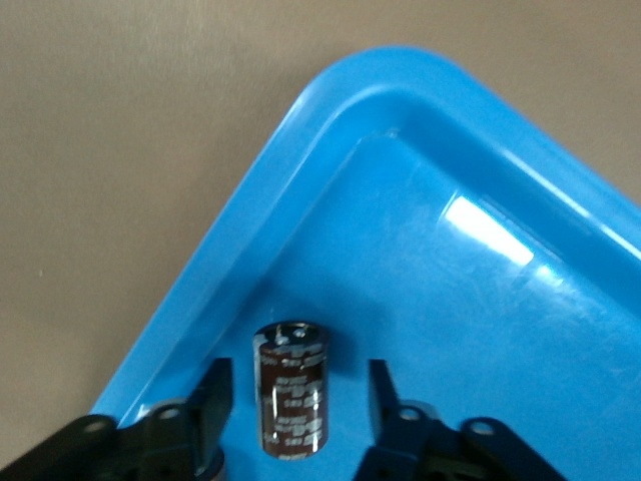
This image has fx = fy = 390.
- Before I go further, how long is the capacitor?
- 2.0 inches.
- Please check if the capacitor's width goes beyond 2 inches. True or false?
- False.
- Let me know the depth of the capacitor.
- 5.4 inches.
